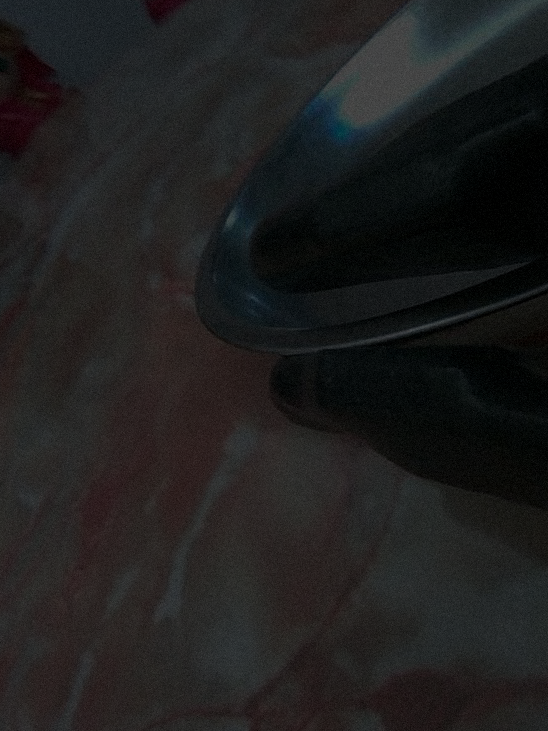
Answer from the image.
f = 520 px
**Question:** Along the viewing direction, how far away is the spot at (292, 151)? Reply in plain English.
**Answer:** It's 20.5 centimetres away.

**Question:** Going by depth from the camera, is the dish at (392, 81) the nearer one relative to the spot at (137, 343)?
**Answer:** Yep

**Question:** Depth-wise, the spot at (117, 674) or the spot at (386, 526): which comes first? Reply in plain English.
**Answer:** It's the spot at (386, 526).

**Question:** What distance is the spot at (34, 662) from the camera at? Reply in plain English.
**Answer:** The camera is 20.5 centimetres from the spot at (34, 662).

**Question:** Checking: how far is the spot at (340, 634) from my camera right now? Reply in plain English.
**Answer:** About 13.2 centimetres from the camera.

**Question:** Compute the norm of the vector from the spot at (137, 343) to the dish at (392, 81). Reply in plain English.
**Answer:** Around 16.8 centimetres.

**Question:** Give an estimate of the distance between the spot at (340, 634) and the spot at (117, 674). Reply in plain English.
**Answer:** Close to 9.0 centimetres.

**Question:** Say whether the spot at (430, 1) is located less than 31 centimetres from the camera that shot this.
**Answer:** Yep

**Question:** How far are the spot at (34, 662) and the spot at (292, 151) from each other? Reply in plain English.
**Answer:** approx 23.1 centimetres

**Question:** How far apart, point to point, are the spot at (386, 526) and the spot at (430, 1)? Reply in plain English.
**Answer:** It comes to 19.0 centimetres.

